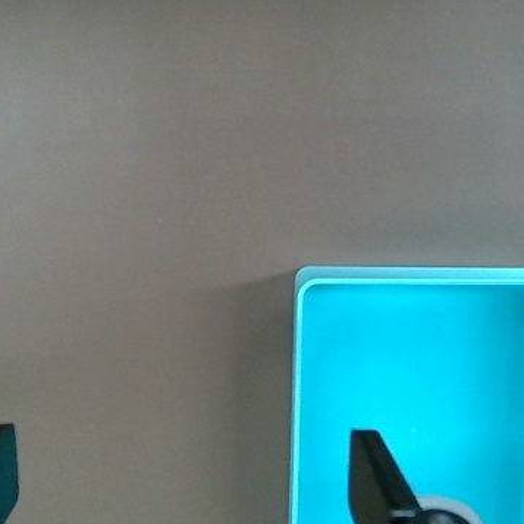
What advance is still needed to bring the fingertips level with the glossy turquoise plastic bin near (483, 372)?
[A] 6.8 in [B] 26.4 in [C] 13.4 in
C
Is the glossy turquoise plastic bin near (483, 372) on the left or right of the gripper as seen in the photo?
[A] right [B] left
A
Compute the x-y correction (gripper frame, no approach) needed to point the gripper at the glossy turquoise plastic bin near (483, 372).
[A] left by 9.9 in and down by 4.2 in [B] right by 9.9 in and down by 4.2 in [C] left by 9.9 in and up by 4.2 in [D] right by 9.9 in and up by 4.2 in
B
